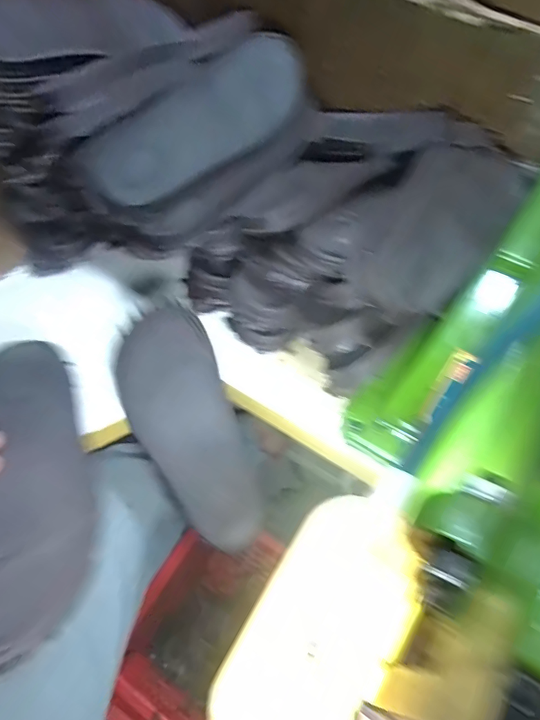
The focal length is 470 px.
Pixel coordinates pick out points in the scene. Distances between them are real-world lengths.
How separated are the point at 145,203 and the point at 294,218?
0.514ft

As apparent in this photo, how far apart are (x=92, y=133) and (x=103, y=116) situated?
0.070ft

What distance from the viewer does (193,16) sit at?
589 mm

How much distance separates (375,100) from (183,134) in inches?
9.49

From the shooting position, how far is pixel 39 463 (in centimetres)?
33.5

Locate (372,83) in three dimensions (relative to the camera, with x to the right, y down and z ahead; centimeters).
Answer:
(12.1, -32.4, 55.0)

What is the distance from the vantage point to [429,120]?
0.509 meters

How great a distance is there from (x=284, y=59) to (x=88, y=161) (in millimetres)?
235

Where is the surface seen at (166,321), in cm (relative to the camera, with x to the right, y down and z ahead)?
(-9.8, -3.6, 44.1)

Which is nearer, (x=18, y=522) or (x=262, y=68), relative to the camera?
(x=18, y=522)

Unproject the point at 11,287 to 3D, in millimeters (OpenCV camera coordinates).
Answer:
(-281, -78, 508)

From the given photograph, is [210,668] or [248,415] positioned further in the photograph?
[210,668]

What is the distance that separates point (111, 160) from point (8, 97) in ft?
0.401

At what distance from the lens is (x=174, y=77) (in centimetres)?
48.8

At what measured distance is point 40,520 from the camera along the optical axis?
310 millimetres

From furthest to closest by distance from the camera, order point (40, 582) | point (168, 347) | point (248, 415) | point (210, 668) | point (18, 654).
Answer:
point (210, 668)
point (248, 415)
point (168, 347)
point (40, 582)
point (18, 654)

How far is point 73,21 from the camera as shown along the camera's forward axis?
528 mm

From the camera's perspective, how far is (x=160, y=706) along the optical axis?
0.811 metres

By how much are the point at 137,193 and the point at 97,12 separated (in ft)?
0.826

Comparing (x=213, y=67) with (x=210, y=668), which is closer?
(x=213, y=67)

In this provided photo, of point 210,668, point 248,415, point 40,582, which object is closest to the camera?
point 40,582

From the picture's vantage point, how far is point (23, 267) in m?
0.539

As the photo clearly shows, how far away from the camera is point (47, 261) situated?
544mm
